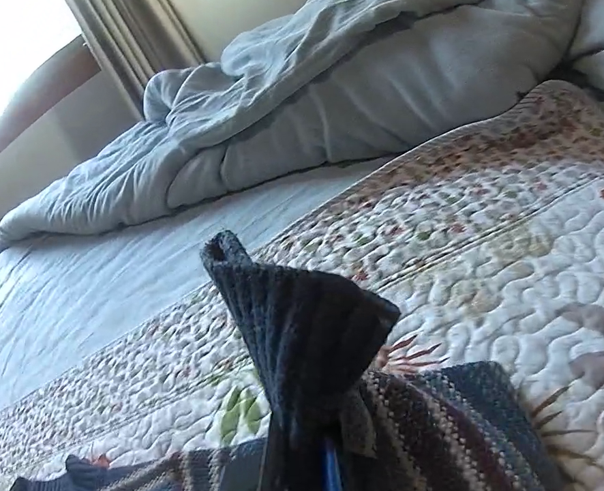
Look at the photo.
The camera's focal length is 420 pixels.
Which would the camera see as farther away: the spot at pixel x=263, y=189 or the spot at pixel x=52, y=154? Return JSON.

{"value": "spot at pixel x=52, y=154"}

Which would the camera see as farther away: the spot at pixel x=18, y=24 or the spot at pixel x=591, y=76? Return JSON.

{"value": "spot at pixel x=18, y=24"}

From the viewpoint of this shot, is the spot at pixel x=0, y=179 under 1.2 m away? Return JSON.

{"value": false}

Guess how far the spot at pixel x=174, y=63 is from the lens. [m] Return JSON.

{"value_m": 1.49}

